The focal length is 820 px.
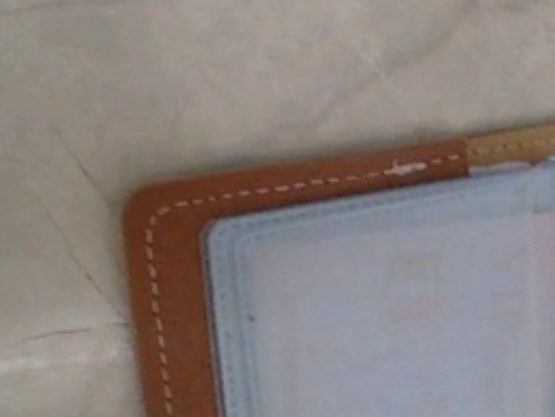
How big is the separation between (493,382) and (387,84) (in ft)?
0.180

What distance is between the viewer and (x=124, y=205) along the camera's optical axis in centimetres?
12.3

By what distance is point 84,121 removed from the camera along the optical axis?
0.121m

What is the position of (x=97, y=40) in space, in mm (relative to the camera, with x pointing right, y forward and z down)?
(-26, 119, -24)

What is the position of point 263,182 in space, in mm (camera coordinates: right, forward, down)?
(-2, 127, -4)

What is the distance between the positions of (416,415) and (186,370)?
0.040m

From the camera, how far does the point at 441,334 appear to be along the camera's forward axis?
0.137 meters

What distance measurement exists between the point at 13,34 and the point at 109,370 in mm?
54

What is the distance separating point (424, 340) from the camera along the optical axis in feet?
0.448

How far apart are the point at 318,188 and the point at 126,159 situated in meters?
0.030

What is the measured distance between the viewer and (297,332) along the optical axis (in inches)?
5.16

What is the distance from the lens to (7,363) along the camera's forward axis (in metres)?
0.128

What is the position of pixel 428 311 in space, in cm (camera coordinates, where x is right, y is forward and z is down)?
(2.5, 13.5, 1.7)

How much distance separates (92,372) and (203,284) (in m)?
0.024

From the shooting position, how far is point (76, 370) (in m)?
0.132

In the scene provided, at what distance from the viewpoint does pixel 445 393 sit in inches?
5.52

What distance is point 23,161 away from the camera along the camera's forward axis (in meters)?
0.121
